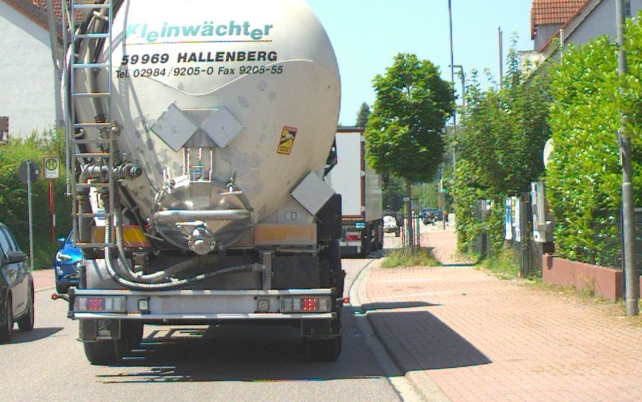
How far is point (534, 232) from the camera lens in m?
45.9

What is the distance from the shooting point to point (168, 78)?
19230 millimetres

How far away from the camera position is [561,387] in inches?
698

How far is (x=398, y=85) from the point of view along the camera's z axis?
54418 mm

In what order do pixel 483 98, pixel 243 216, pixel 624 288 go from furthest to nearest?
pixel 483 98 → pixel 624 288 → pixel 243 216

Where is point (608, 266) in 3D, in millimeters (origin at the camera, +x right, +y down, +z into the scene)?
(4299, 976, 33577)

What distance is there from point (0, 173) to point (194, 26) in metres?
40.4

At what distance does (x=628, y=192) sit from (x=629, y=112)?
49.8 inches

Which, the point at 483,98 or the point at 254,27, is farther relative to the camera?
the point at 483,98

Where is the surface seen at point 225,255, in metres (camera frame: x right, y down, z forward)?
(-0.94, 0.53, 21.85)

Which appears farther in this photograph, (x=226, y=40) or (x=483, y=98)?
(x=483, y=98)

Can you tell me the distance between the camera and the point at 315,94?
1941 centimetres

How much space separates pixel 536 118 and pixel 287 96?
3098 centimetres

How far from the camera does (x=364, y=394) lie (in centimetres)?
1817

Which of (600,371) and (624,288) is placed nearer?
(600,371)

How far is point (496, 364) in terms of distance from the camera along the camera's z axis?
2067 cm

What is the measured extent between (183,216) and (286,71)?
1578mm

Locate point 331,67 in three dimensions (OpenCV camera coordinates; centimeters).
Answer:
(10, -115, 1943)

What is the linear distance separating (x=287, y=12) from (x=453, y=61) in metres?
35.3

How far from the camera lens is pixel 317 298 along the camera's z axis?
19133 millimetres

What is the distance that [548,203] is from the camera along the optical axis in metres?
44.1

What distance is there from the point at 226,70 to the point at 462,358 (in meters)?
4.15

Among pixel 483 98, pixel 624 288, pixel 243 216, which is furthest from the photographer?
pixel 483 98
